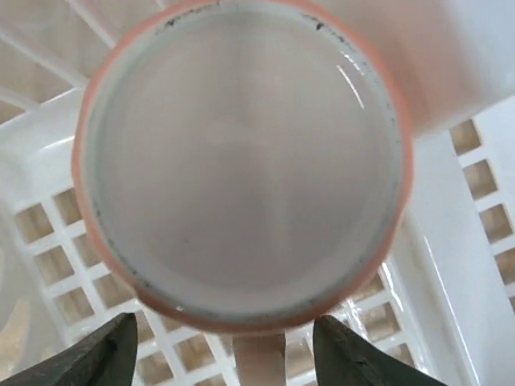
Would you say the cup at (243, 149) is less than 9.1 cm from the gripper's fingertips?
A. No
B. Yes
B
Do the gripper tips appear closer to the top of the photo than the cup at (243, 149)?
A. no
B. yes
A
